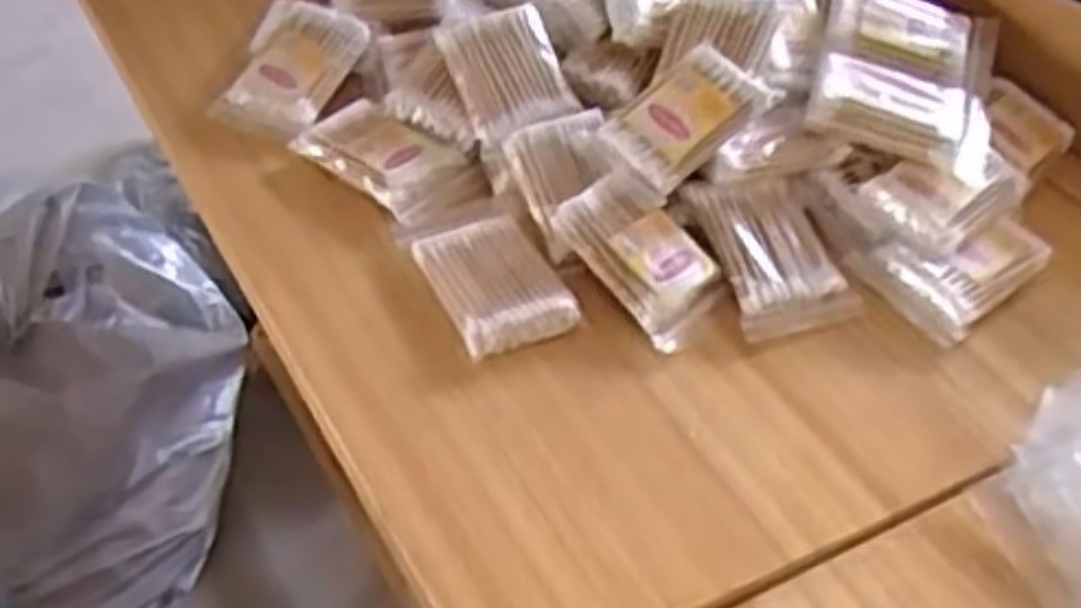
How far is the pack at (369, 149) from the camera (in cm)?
69.2
